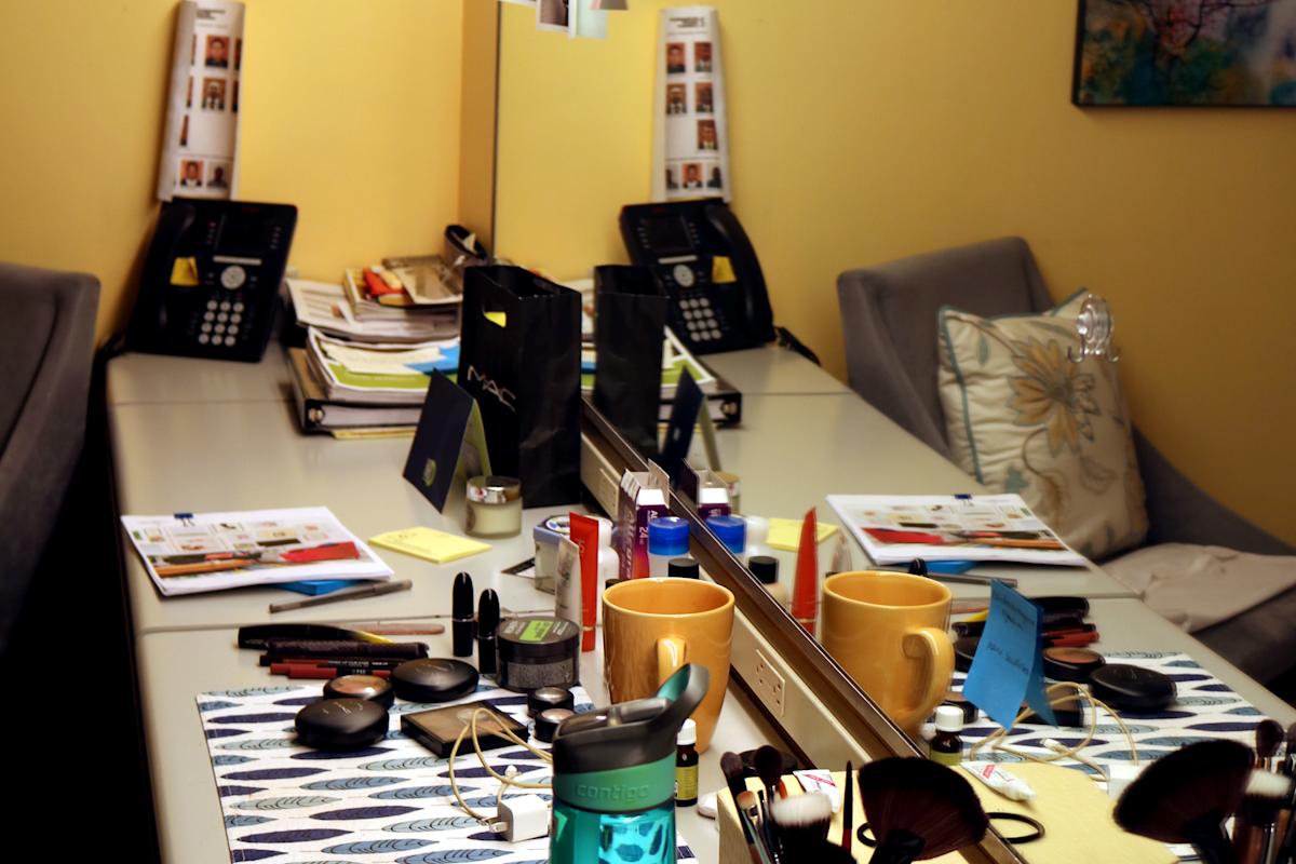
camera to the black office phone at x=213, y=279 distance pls 278 centimeters
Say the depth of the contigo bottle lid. 135 centimeters
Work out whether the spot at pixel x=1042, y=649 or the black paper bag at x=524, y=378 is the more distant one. The black paper bag at x=524, y=378
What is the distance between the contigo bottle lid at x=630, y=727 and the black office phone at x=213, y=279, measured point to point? 158 centimeters
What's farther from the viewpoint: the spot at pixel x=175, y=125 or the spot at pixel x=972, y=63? The spot at pixel x=175, y=125
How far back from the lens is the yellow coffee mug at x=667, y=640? 163 centimeters
